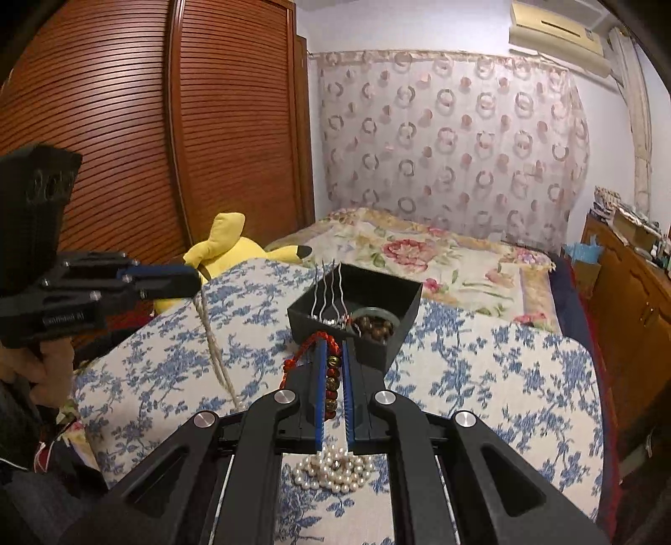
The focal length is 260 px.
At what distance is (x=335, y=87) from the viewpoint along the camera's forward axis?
180.6 centimetres

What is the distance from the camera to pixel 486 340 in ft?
0.99

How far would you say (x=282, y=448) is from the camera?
2.54 inches

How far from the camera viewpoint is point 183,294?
14.6cm

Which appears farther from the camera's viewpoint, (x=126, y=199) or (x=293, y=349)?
(x=126, y=199)

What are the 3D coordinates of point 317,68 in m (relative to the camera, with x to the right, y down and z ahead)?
(-0.147, -1.961, 1.758)

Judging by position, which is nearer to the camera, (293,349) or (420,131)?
(293,349)

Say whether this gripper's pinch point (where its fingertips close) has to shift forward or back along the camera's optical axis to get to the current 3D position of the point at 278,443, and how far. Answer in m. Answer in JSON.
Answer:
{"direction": "back", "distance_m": 0.065}

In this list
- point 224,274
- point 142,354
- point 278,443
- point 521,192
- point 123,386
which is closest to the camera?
point 278,443

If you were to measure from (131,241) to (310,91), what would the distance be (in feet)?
6.62

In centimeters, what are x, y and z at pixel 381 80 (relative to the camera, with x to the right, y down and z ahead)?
(39.1, -166.3, 161.3)

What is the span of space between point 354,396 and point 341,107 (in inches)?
94.39

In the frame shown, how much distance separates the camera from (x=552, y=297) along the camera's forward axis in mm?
803

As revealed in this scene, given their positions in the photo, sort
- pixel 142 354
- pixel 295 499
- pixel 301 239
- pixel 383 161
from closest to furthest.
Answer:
pixel 295 499, pixel 142 354, pixel 301 239, pixel 383 161

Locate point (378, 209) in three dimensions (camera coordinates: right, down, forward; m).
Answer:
(0.403, -0.658, 2.227)

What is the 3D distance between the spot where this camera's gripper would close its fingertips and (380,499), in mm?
154

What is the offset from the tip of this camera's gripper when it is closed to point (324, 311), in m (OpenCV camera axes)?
(-0.015, 0.005, 0.245)

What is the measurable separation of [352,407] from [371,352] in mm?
186

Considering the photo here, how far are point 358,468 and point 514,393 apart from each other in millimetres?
196

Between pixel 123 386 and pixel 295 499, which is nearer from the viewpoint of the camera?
pixel 295 499

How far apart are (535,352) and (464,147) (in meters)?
1.90

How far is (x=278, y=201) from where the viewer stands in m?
1.29

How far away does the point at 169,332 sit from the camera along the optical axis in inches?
13.80

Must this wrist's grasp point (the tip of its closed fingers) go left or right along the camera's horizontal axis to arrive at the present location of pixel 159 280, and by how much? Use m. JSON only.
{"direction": "left", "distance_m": 0.108}

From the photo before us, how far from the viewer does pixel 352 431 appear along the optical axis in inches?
2.72

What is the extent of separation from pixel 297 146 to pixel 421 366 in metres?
1.34

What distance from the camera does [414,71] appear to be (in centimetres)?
145.5
